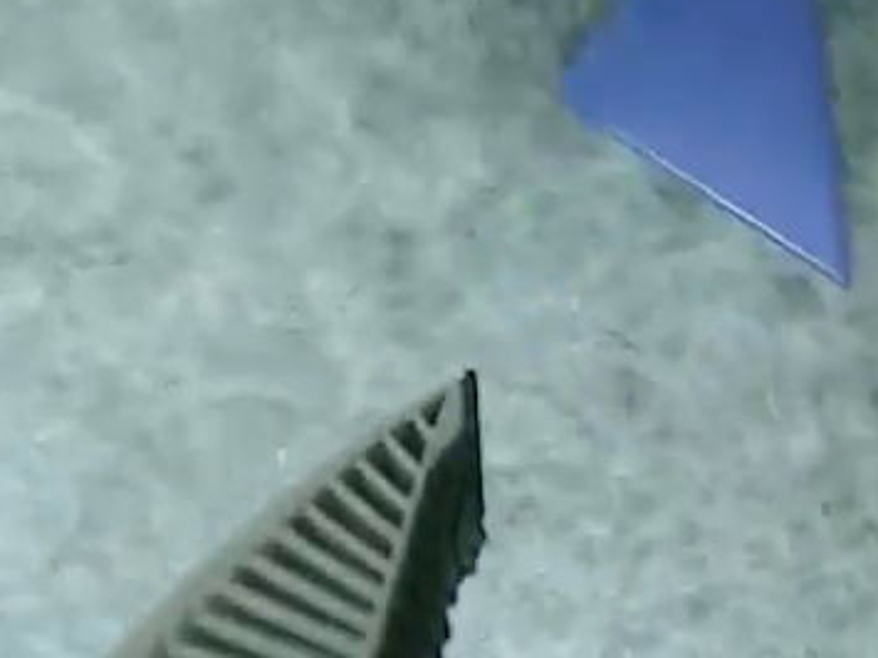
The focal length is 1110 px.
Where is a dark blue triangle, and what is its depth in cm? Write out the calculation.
Location: (728, 40)
Opposite edges: (572, 59), (820, 27)
Apparent size = √((820 − 572)² + (59 − 27)²) = 250 px
Physical size ≈ 3.5 cm
Depth = focal length × physical size / apparent size = 1110 × 3.5 / 250 = 15.5 cm
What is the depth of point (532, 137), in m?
0.167
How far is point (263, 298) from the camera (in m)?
0.175
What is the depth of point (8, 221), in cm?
17.1
